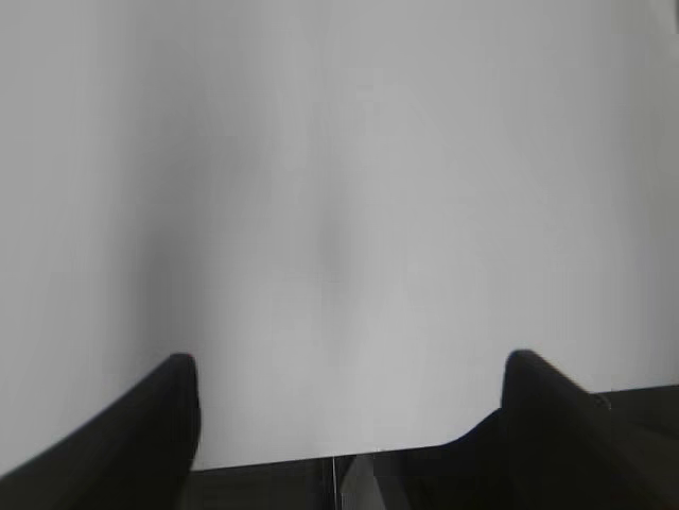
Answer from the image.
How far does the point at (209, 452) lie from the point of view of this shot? 32.2 centimetres
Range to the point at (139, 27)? 33.3 centimetres
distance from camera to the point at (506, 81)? 33.2 centimetres
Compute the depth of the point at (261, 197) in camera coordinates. 32.9 centimetres
